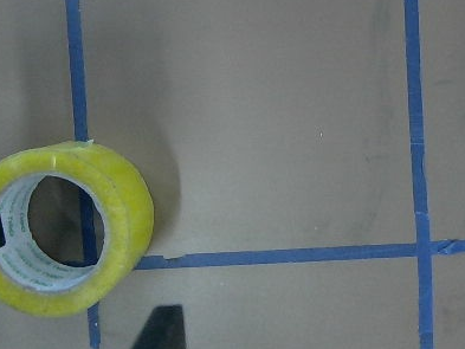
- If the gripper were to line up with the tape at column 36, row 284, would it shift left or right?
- Left.
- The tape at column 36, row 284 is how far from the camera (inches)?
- 14.5 in.
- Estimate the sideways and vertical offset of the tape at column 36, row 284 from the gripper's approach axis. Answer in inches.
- Left 7.7 in, down 3.1 in.
